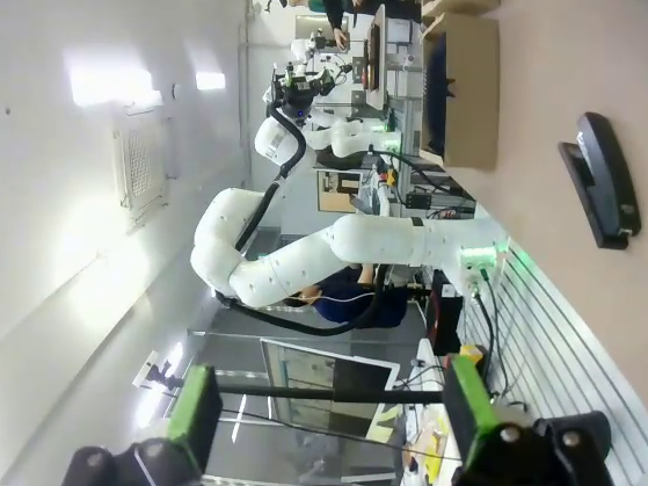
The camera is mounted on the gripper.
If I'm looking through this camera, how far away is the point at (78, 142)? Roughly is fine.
205 centimetres
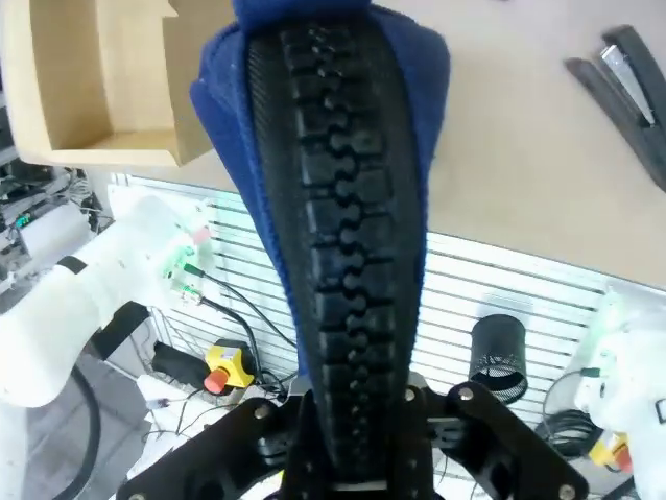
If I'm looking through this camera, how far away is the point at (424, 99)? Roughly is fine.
7 centimetres
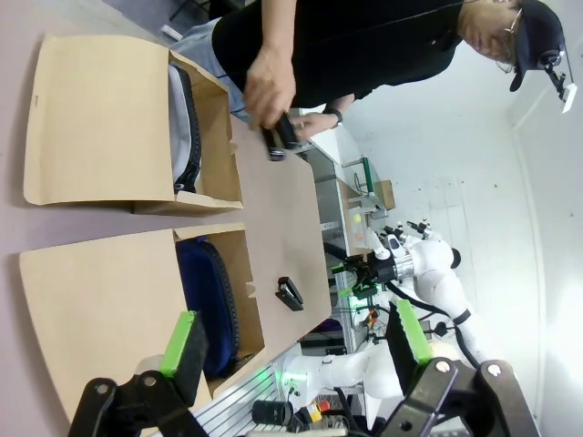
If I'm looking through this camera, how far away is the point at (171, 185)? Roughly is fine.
41 centimetres
